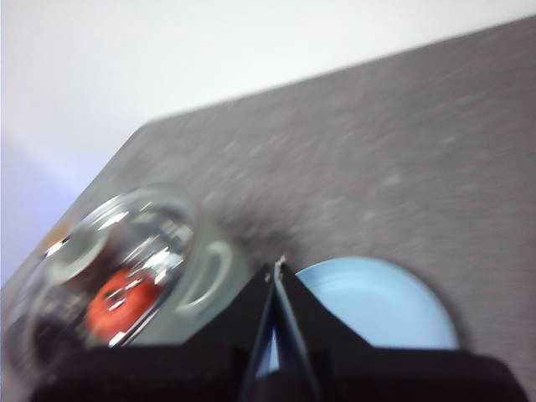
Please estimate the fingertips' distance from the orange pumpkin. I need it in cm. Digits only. 31.4
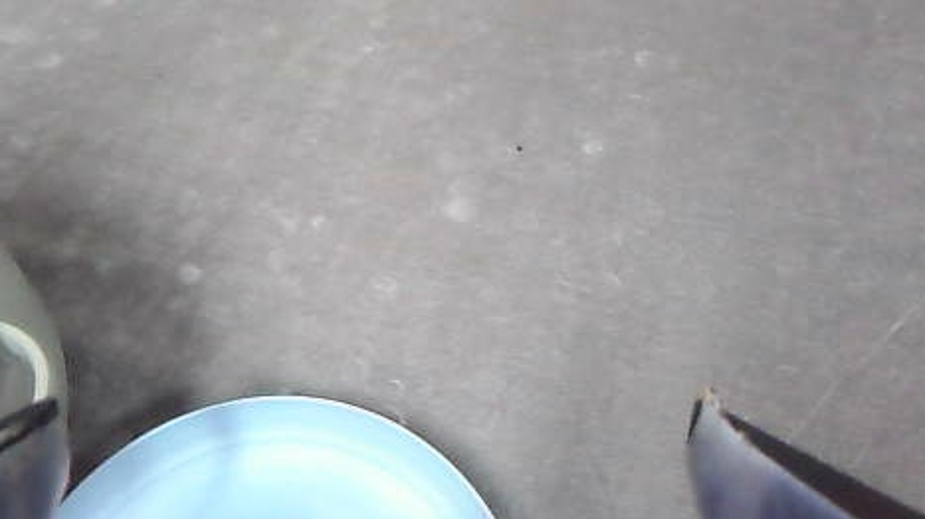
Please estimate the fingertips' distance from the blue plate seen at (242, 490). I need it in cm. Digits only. 26.8
